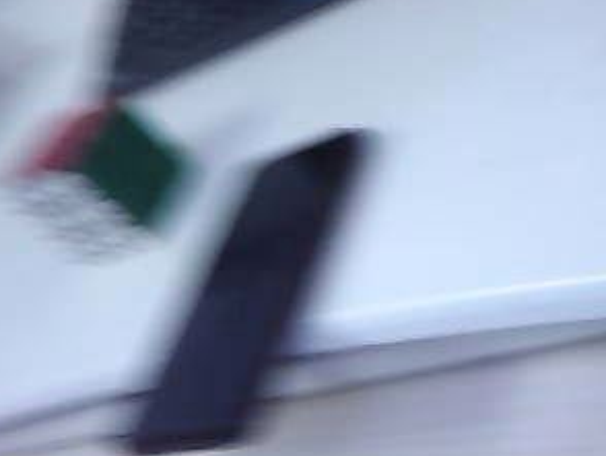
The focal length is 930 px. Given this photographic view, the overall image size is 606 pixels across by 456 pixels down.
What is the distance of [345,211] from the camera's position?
14.81 inches

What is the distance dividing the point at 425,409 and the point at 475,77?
0.452ft

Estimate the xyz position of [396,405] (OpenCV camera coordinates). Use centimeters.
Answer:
(3.7, 7.0, 36.6)

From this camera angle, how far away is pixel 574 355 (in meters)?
0.33

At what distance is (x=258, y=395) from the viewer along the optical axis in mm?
318

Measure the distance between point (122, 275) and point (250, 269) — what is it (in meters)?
0.12

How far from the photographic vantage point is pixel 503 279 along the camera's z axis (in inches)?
11.33

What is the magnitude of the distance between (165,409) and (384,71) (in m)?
0.20

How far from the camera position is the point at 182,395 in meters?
0.34

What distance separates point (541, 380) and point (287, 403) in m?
0.13

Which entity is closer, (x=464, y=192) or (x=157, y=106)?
(x=464, y=192)

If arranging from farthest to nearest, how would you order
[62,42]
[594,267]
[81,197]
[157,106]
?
[62,42] > [157,106] > [81,197] > [594,267]

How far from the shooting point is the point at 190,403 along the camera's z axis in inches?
13.20

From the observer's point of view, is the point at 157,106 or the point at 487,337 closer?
the point at 487,337

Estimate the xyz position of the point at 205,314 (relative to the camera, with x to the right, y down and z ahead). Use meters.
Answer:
(-0.039, 0.034, 0.373)

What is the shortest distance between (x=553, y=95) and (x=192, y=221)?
0.659 feet

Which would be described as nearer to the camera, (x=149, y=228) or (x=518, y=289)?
(x=518, y=289)

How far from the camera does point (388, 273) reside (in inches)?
12.98

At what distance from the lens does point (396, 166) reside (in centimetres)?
37.7

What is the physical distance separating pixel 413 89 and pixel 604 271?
173mm

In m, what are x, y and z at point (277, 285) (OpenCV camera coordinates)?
(-0.010, 0.022, 0.352)

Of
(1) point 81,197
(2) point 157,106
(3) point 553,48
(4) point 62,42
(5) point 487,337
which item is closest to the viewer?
(5) point 487,337

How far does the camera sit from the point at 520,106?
1.147 ft
